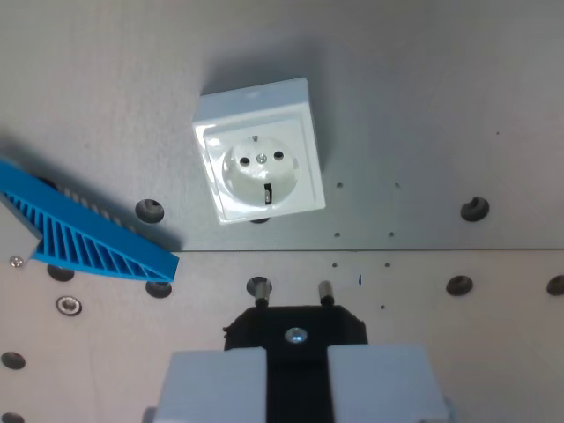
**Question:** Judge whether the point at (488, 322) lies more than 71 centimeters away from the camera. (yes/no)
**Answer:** no

